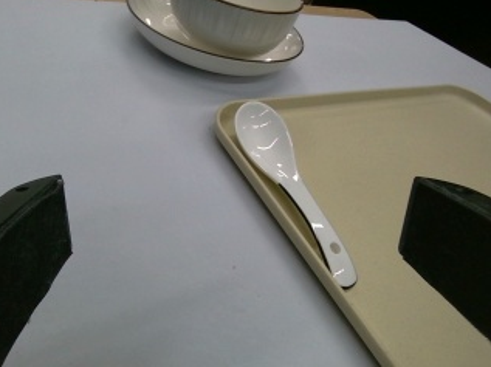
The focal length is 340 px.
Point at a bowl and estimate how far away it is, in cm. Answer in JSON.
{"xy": [242, 24], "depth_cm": 25.8}
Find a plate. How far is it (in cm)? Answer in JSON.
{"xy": [281, 56], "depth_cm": 31.9}
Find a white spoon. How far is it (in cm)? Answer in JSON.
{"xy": [262, 132], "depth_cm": 23.5}
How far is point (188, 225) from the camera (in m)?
0.19
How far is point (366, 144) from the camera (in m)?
0.29
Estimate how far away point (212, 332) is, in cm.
15.1
